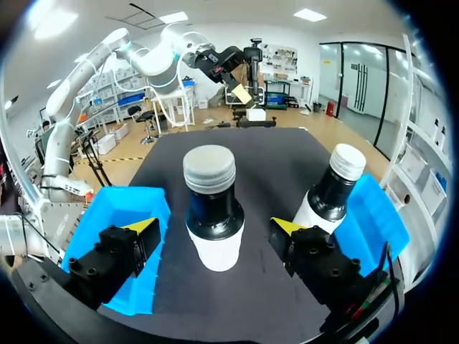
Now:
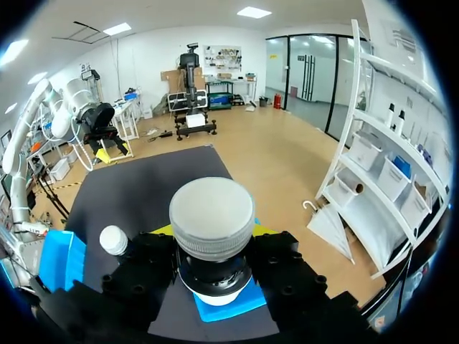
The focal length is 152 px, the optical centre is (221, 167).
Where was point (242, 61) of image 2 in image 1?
[297, 64]
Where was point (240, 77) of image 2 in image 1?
[296, 79]
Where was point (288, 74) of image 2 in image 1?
[342, 81]
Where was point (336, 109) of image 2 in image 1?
[384, 122]
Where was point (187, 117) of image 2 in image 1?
[248, 110]
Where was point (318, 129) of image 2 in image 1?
[367, 141]
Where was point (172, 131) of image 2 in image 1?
[230, 123]
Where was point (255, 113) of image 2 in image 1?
[309, 117]
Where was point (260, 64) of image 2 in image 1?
[314, 69]
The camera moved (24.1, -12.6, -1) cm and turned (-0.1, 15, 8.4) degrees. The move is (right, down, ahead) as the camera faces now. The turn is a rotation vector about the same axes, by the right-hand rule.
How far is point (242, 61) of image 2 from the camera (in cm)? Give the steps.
In image 1: (297, 64)
Lens distortion: too large to triangulate
Depth ≈ 365.9 cm
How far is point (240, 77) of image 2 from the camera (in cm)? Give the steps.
In image 1: (296, 79)
Lens distortion: too large to triangulate
Depth ≈ 394.3 cm
